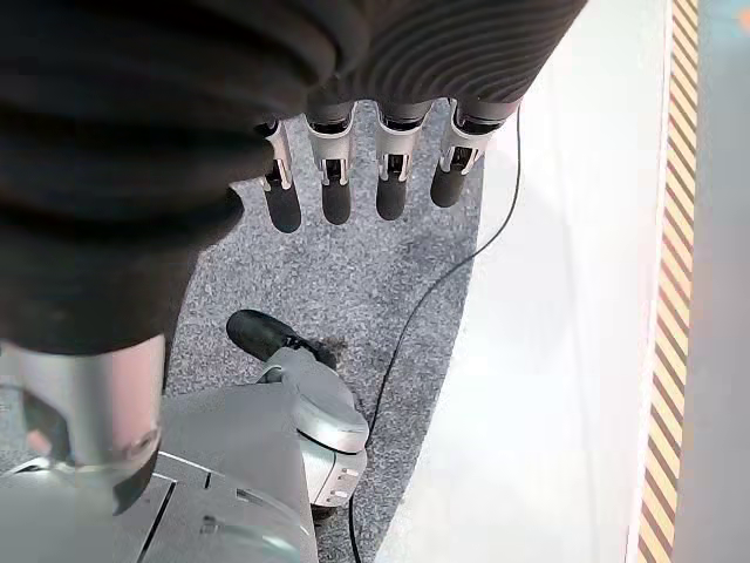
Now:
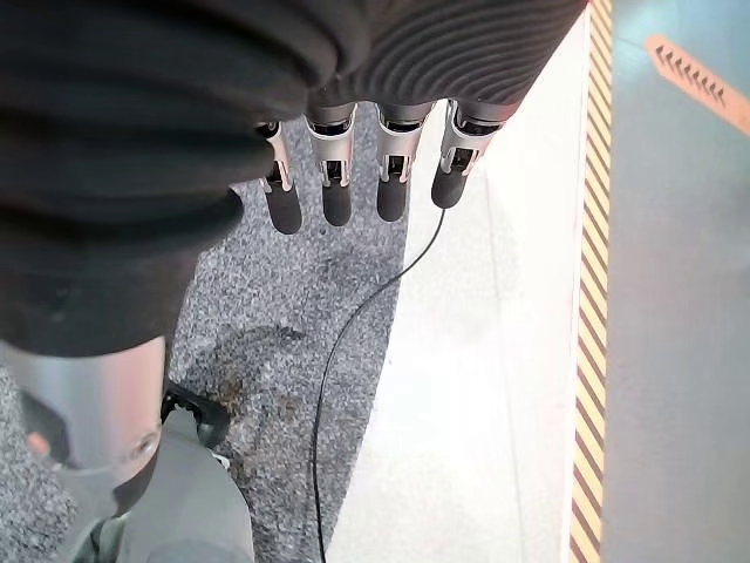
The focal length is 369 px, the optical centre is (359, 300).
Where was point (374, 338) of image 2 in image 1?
[450, 308]
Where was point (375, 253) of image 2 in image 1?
[450, 237]
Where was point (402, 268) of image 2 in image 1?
[475, 249]
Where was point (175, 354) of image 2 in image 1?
[296, 314]
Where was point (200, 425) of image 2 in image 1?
[319, 364]
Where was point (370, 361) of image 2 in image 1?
[447, 328]
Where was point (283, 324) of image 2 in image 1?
[374, 294]
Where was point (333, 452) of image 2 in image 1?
[415, 398]
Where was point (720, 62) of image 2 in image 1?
out of view
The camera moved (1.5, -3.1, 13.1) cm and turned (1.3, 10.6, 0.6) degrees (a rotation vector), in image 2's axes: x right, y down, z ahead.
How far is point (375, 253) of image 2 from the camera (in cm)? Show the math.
In image 1: (450, 237)
Lens distortion: small
Without the rotation = (450, 237) rotated by (-1.3, -10.6, -0.6) degrees = (379, 247)
Parallax in y = 247 − 253 = -6 px, too small to triangulate
Estimated depth ≈ 63.7 cm
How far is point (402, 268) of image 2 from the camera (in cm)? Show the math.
In image 1: (475, 249)
Lens distortion: small
Without the rotation = (475, 249) rotated by (-1.3, -10.6, -0.6) degrees = (403, 259)
Parallax in y = 259 − 268 = -9 px, too small to triangulate
Estimated depth ≈ 65.3 cm
